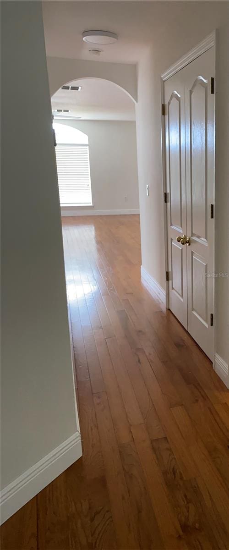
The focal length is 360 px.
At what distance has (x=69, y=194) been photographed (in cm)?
1063

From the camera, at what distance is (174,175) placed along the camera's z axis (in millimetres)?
3027

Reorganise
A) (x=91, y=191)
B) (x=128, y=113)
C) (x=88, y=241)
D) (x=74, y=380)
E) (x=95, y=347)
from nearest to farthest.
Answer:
(x=74, y=380), (x=95, y=347), (x=88, y=241), (x=128, y=113), (x=91, y=191)

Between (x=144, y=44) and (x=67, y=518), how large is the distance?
3582mm

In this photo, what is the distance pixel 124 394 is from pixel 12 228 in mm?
1406

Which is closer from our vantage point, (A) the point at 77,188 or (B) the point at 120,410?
(B) the point at 120,410

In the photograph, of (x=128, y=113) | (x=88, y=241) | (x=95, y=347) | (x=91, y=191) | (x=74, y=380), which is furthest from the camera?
(x=91, y=191)

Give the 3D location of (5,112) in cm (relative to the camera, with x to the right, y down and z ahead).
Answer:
(-39, -59, 132)

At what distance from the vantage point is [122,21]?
2715 millimetres

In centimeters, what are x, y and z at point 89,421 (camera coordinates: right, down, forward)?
(-15, 85, 211)

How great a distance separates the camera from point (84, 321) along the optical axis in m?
3.48

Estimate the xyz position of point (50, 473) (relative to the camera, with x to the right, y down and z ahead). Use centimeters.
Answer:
(-30, 93, 170)

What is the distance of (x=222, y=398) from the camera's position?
88.5 inches

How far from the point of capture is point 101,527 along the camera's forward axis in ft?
4.87

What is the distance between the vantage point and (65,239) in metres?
7.52

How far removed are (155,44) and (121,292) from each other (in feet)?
8.07

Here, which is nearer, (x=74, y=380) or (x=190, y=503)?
(x=190, y=503)

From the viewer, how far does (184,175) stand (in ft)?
9.15

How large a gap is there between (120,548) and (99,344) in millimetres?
1693

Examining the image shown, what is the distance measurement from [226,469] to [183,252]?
1676 millimetres

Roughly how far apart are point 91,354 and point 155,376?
1.95 feet

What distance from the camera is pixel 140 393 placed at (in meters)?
2.34
